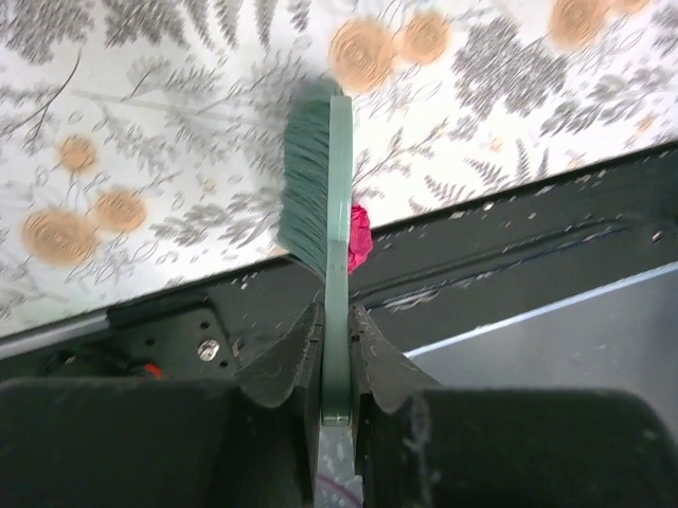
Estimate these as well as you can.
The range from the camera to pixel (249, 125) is 25 cm.
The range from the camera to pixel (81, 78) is 22 cm.
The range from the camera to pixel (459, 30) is 25 cm.
